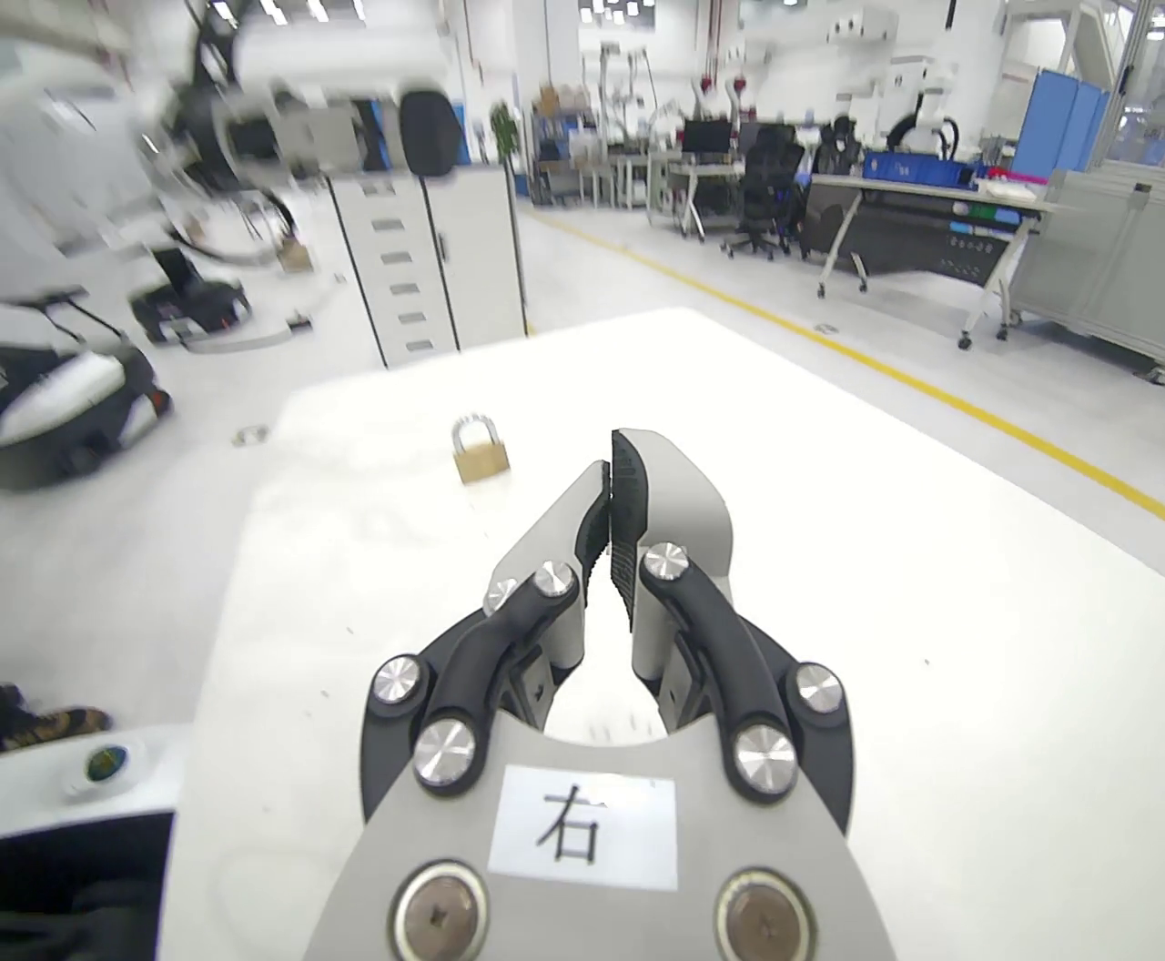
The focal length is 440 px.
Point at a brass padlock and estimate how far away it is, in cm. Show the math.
Location: (479, 461)
Opposite edges: (454, 454), (499, 439)
Size in the image = √((499 − 454)² + (454 − 439)²) = 47 px
True size ≈ 4.1 cm
Depth = focal length × true size ÷ size in the image = 440 × 4.1 ÷ 47 = 38.4 cm
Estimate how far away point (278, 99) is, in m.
0.219
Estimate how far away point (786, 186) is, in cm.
372.4
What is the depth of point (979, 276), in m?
2.143
